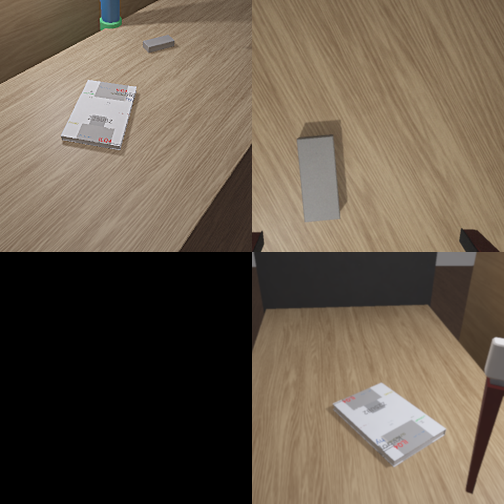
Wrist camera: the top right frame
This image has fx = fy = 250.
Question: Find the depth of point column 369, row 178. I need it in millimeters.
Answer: 344 millimeters

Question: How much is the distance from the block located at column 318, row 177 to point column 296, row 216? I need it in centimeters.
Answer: 7.1 centimeters

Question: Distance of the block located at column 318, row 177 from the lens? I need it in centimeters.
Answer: 30.7 centimeters

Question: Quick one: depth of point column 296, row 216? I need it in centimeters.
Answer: 32.9 centimeters

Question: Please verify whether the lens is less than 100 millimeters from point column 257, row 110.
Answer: No

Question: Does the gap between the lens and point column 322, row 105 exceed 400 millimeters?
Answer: No

